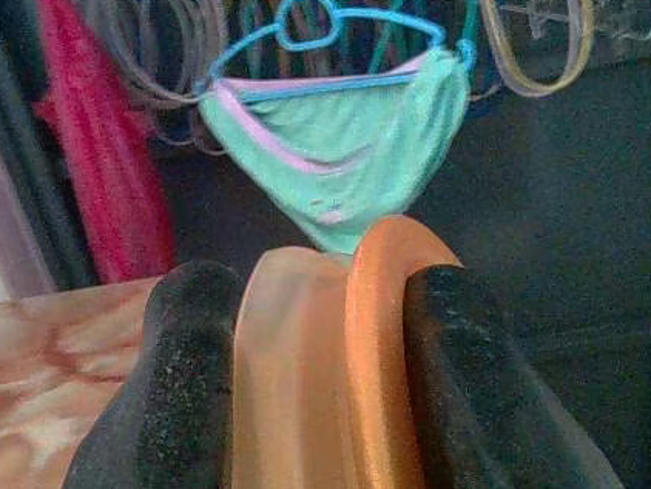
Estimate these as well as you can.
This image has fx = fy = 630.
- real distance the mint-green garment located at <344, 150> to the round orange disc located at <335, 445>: 20.8 inches.
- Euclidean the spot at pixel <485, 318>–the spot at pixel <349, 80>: 20.7 inches.
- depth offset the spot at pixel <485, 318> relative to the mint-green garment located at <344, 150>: -20.1 inches.
